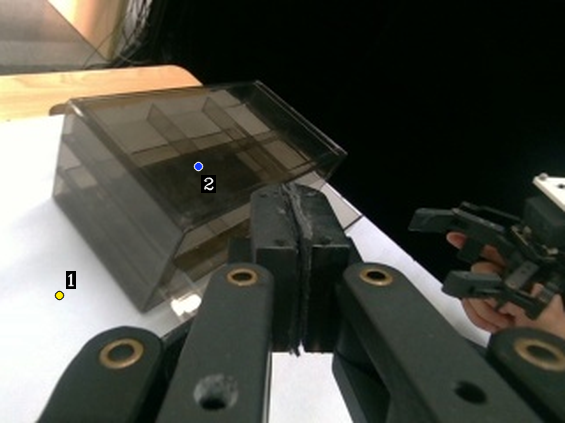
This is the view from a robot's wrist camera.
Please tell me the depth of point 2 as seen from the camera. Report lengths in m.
The depth is 0.272 metres.
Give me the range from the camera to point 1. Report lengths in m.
About 0.265 metres from the camera.
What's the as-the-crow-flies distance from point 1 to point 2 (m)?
Just about 0.139 metres.
